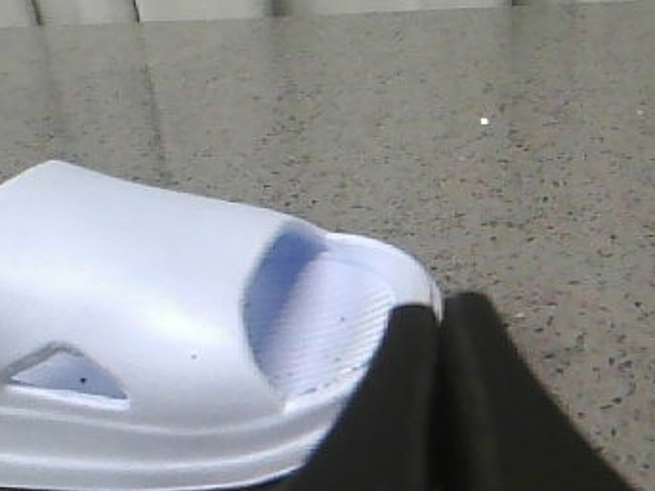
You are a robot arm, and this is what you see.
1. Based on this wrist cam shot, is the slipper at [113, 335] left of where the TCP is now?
yes
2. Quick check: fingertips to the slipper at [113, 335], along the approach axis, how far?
Roughly 9.6 centimetres ahead of the tips.
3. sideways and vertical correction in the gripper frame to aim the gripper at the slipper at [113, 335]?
Move 7.9 centimetres to the left and 5.9 centimetres down.
